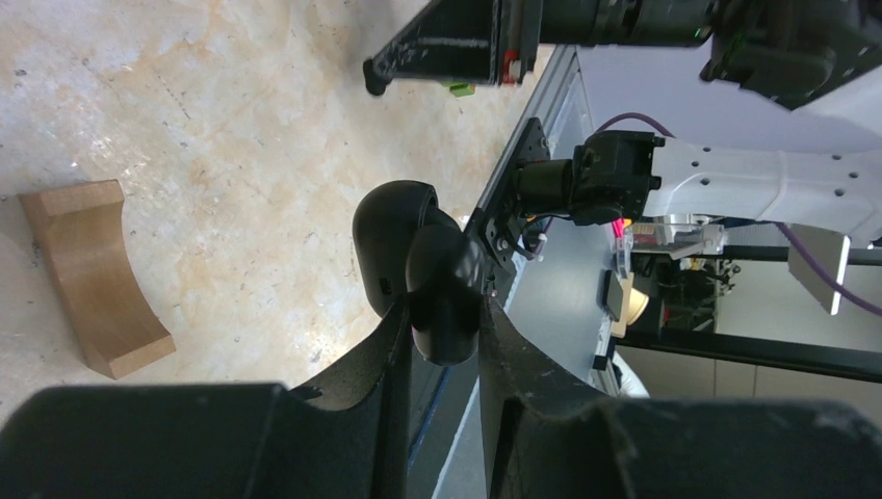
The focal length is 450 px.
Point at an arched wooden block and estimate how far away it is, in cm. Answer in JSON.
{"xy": [75, 213], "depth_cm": 16.2}
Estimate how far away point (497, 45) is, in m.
0.26
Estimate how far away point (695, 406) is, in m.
0.03
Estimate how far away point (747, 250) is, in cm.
432.2
